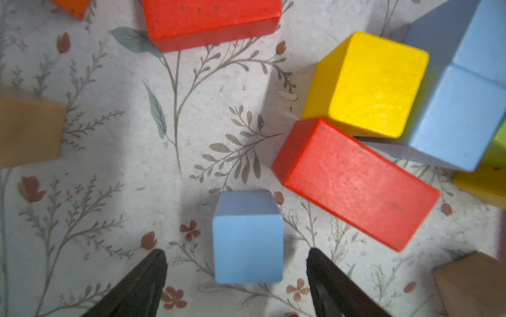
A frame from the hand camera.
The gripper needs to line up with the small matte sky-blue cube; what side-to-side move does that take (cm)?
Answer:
0.3 centimeters to the right
